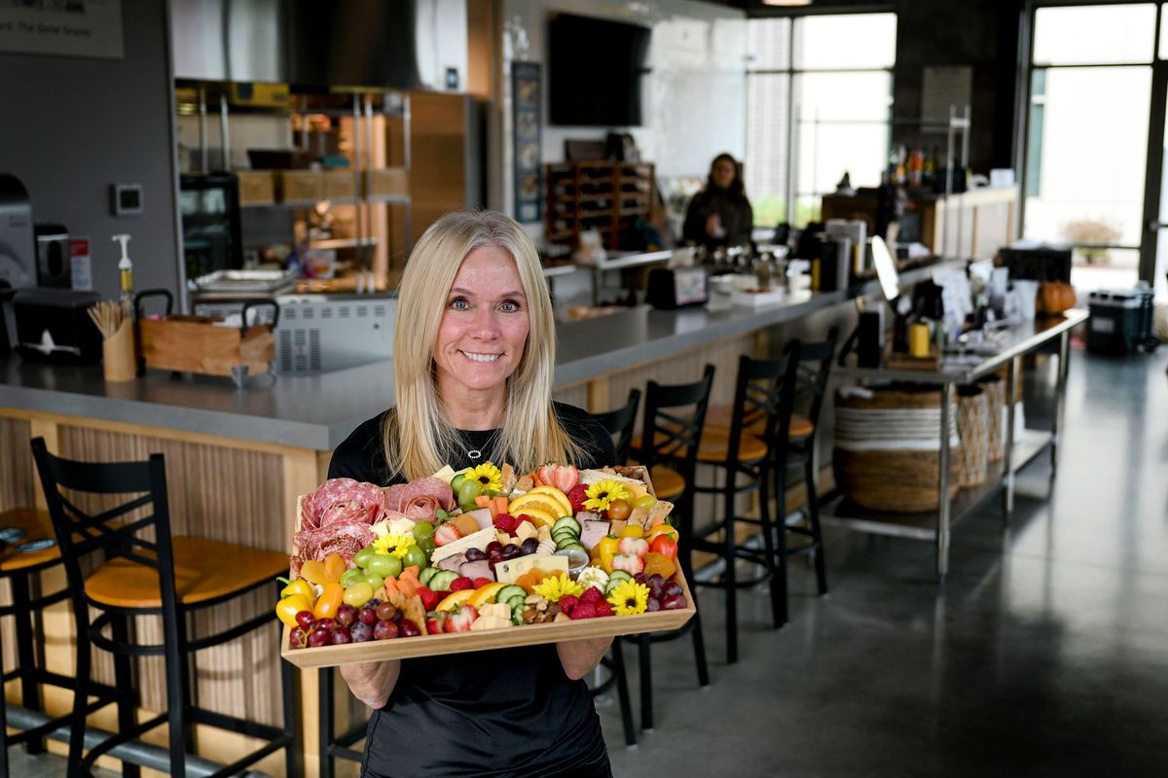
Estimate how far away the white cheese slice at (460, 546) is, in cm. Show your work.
Endpoints: (430, 560), (497, 533)
Actual size ≈ 10.3 cm
Apparent size = √((497 - 430)² + (560 - 533)²) = 72 px
Focal length ≈ 1270 px
Depth = focal length × actual size / apparent size = 1270 × 10.3 / 72 = 181.7 cm
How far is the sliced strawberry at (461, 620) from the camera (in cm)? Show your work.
Endpoints: (445, 618), (477, 618)
Actual size ≈ 4.2 cm
Apparent size = 477 - 445 = 32 px
Depth = focal length × actual size / apparent size = 1270 × 4.2 / 32 = 166.7 cm
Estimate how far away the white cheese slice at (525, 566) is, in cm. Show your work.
Endpoints: (495, 573), (568, 560)
Actual size ≈ 10.3 cm
Apparent size = √((568 - 495)² + (573 - 560)²) = 74 px
Depth = focal length × actual size / apparent size = 1270 × 10.3 / 74 = 176.8 cm
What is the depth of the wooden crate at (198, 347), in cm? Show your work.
Endpoints: (138, 342), (275, 354)
Actual size ≈ 38.9 cm
Apparent size = √((275 - 138)² + (354 - 342)²) = 138 px
Depth = focal length × actual size / apparent size = 1270 × 38.9 / 138 = 358.0 cm
